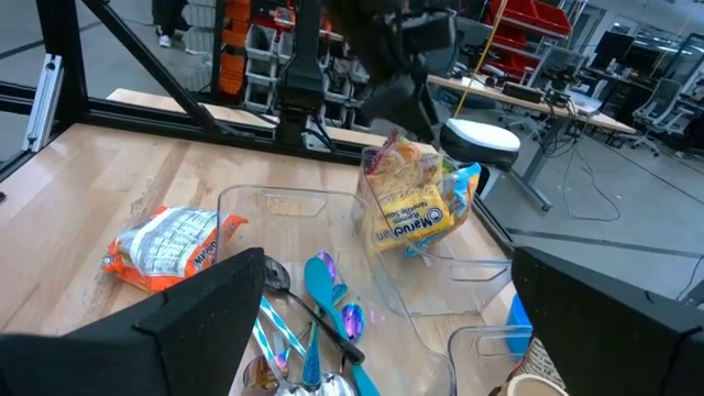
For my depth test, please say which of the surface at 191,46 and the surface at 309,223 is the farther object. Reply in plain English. The surface at 191,46 lies farther out.
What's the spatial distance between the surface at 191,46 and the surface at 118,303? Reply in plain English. About 278.0 centimeters.
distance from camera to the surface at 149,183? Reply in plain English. About 52.5 centimeters from the camera.
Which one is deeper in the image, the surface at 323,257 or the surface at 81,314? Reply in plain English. I think the surface at 323,257.
